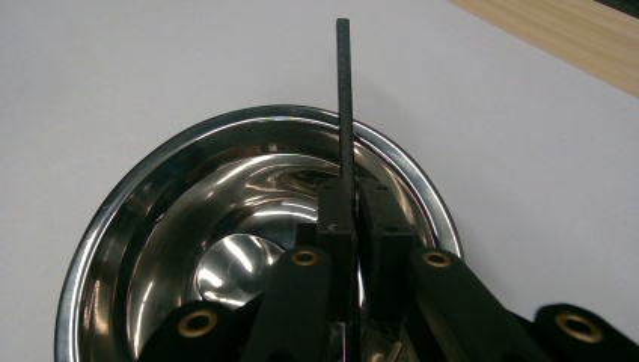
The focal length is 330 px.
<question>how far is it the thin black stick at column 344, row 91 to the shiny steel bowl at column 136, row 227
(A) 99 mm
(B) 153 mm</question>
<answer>A</answer>
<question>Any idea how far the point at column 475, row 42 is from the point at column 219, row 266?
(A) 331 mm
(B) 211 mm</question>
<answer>B</answer>
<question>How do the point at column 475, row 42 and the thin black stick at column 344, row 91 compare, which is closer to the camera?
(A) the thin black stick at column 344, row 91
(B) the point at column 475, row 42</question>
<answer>A</answer>
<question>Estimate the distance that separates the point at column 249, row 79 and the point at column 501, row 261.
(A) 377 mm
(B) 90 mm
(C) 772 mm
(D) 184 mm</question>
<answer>D</answer>
